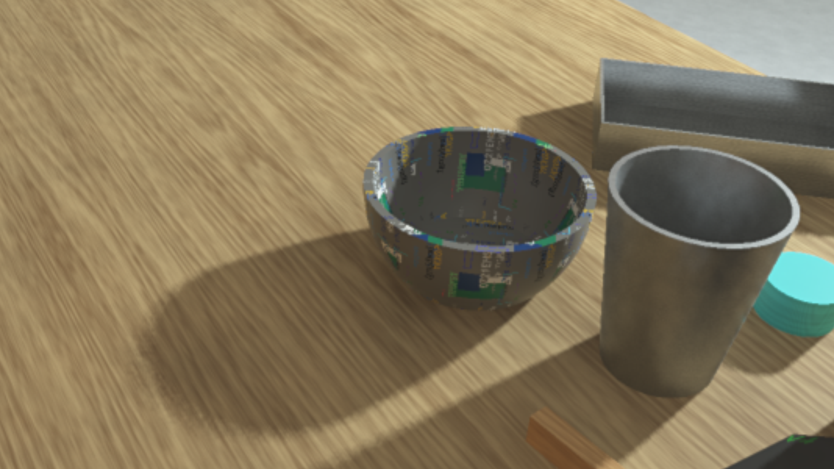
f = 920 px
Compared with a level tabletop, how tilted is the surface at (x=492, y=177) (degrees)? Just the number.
71
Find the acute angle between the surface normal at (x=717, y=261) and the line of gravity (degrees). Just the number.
83
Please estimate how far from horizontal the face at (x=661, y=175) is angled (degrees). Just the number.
83
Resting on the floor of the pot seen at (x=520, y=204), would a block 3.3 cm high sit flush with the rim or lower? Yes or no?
yes
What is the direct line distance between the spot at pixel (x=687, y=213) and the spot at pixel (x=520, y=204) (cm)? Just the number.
11.9
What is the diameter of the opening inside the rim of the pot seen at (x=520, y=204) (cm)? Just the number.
11.5
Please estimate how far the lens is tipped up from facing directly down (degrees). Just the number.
55
